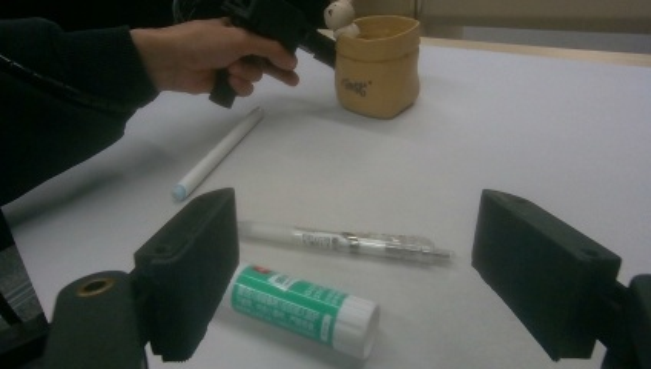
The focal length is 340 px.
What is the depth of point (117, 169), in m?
0.32
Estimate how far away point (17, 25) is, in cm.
24.4
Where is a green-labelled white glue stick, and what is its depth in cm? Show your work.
Pixel: (307, 308)
Edge pixels: (294, 332), (314, 284)
Apparent size = sqrt((314 - 294)^2 + (332 - 284)^2) = 52 px
Actual size: about 2.3 cm
Depth = focal length * actual size / apparent size = 340 * 2.3 / 52 = 15.0 cm
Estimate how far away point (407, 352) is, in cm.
15.5
